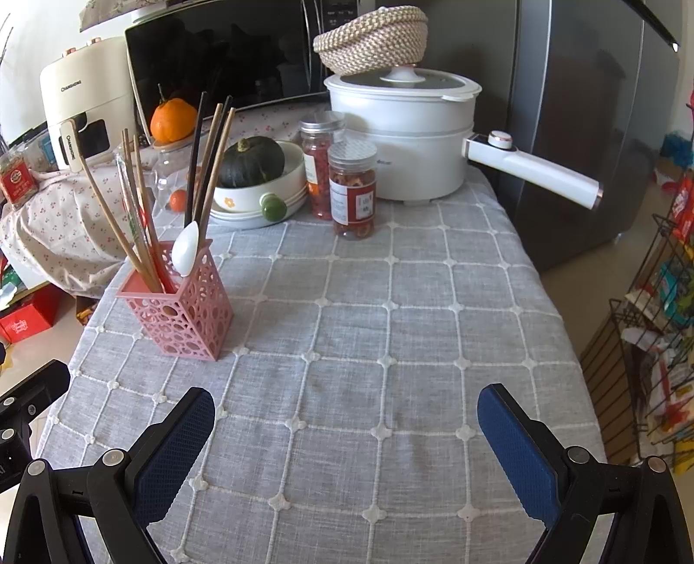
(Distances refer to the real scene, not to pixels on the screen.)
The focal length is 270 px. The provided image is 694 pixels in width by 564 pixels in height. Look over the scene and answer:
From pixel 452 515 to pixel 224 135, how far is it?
0.344 meters

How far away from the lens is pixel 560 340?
288 mm

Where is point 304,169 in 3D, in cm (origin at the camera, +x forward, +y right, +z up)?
(42.2, -6.2, 17.2)

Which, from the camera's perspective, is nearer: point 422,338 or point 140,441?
point 140,441

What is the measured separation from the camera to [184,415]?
0.281 feet

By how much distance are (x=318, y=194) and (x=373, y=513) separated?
0.377 m

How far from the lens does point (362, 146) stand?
35.2 cm

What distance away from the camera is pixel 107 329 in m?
0.323

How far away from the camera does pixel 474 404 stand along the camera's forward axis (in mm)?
252

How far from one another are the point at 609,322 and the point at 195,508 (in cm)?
67.4

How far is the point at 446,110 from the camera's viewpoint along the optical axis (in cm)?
35.0

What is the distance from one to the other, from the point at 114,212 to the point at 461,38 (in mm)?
813

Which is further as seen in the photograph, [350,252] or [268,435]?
[350,252]

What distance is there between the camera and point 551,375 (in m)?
0.259

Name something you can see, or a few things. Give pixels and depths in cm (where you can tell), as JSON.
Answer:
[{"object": "green squash", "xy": [256, 173], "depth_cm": 39.7}, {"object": "long handle", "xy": [542, 168], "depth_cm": 35.2}, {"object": "wire rack", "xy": [651, 339]}]

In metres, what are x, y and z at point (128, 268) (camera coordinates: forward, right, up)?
(0.396, -0.334, 0.034)

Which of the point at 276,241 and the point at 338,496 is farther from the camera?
the point at 276,241

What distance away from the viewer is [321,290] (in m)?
0.358
